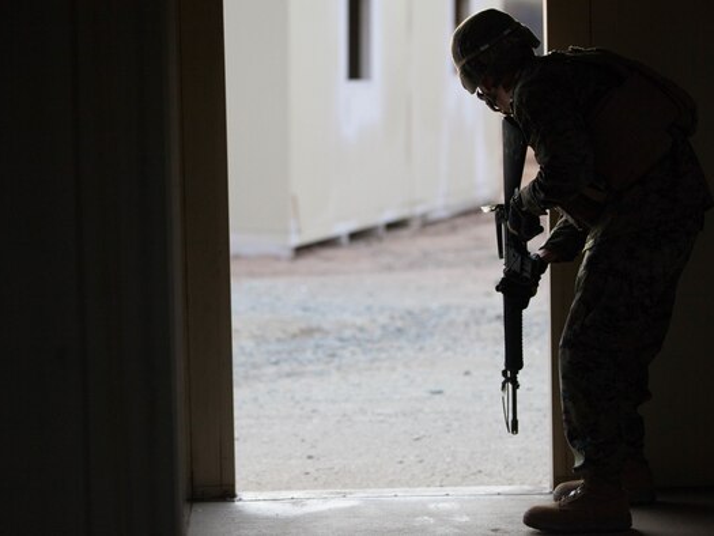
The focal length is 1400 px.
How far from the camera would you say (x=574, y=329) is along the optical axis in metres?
4.31

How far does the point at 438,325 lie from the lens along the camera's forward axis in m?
10.5

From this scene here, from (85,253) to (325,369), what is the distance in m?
5.68

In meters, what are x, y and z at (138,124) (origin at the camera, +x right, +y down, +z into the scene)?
(-0.50, -0.33, 3.21)

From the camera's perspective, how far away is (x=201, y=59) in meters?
4.90

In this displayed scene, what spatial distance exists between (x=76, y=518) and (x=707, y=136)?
2686mm

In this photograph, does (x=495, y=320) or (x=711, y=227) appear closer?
(x=711, y=227)

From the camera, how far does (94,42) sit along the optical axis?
3.20 meters

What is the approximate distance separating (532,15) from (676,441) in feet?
95.6

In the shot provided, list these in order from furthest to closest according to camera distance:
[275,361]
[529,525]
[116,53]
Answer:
[275,361]
[529,525]
[116,53]

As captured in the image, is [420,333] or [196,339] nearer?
[196,339]

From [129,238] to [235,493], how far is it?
6.41 feet

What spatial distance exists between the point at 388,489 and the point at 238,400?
9.16 ft

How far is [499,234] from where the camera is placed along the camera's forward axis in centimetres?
463

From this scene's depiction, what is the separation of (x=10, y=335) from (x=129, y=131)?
1.83 feet

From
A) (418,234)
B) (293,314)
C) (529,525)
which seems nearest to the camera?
(529,525)

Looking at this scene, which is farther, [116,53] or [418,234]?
[418,234]

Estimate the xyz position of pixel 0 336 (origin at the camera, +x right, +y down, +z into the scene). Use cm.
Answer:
(-83, 16, 328)

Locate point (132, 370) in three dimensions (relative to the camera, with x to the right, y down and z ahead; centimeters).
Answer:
(-52, 24, 327)

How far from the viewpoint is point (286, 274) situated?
13596mm

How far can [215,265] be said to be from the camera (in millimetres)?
4964

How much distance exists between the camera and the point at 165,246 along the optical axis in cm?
324

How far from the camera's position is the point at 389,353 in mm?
9428
